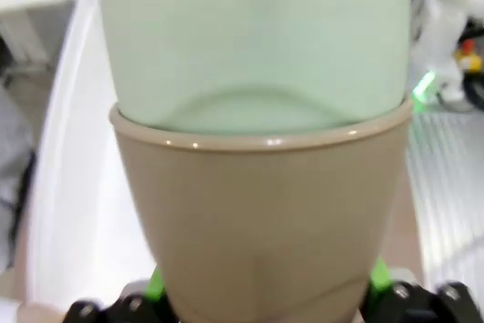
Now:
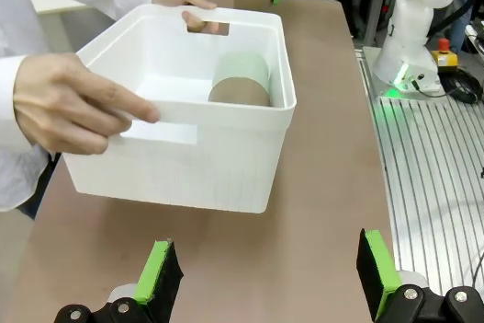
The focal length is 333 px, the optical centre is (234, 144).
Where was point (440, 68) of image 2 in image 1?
[461, 72]
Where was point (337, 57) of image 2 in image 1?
hidden
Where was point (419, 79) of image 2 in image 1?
[442, 88]
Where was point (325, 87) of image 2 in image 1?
hidden
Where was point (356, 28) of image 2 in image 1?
hidden
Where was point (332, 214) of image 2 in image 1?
hidden
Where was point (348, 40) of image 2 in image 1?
hidden
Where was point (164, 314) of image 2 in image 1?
on the gripper
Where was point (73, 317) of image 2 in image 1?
on the gripper
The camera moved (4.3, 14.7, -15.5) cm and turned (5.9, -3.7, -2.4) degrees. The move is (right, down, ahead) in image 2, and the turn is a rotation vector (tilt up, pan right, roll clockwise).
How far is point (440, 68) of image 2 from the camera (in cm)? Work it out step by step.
Match in image 1: (461, 72)
Lens distortion: too large to triangulate
Depth ≈ 91.8 cm
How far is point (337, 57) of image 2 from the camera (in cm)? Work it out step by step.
Match in image 1: hidden, so can't triangulate
Depth ≈ 76.7 cm
